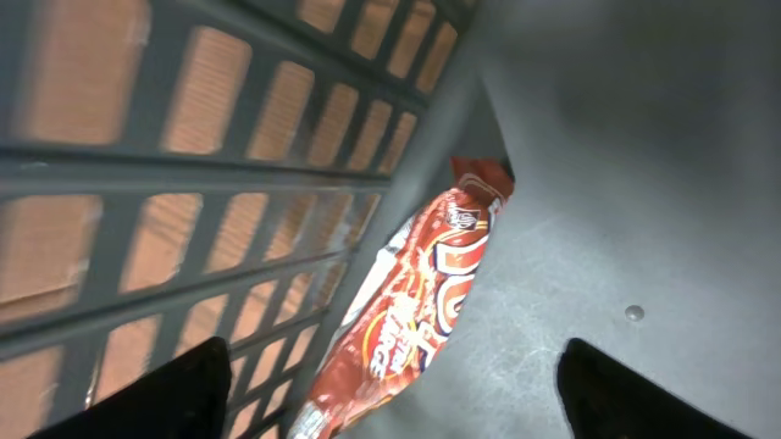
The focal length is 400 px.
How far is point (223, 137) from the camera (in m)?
0.087
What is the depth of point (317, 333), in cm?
19.7
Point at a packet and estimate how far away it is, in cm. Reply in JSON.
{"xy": [403, 312], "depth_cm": 17.4}
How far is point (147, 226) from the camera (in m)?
0.082
